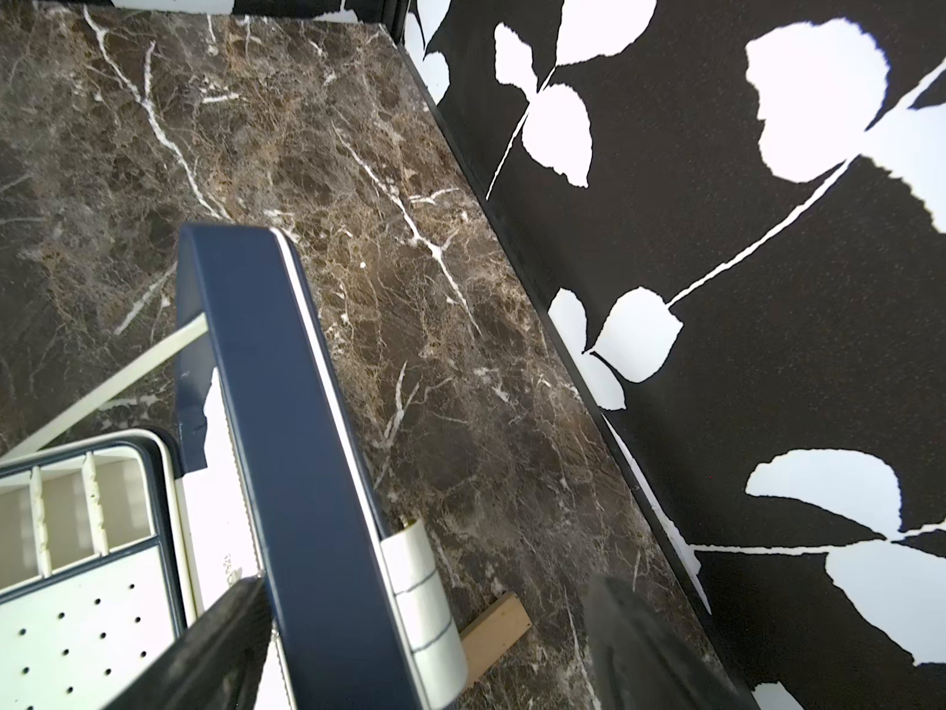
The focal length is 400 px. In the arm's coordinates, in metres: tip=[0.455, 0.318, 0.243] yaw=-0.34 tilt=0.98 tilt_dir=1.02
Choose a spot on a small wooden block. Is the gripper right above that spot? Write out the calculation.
Small wooden block: at (502, 625)
Spot straight below the gripper: (422, 592)
Gap right in the image ≈ 0.124 m
Gap up in the image ≈ -0.020 m
Image right, in the arm's axes = (cos(yaw), sin(yaw)) = (cos(-0.34), sin(-0.34)) = (0.943, -0.333)
Image up, in the arm's axes = (-sin(yaw), cos(yaw)) = (0.333, 0.943)
Move = gap right · image right + gap up · image up = 0.124 · (0.943, -0.333) + (-0.020) · (0.333, 0.943) = (0.110, -0.060) m
Target = tip + move = (0.455, 0.318) + (0.110, -0.060) = (0.565, 0.258) m
Distance to move = √(0.110² + (-0.060)²) = 0.125 m
Lined up (within 0.02 m)? 0.125 ≥ 0.02, so no
